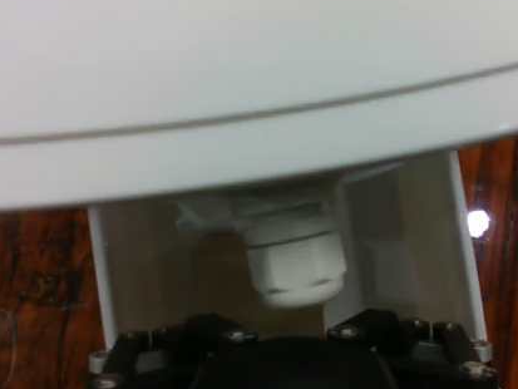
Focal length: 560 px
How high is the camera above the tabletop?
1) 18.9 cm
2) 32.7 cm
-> 2
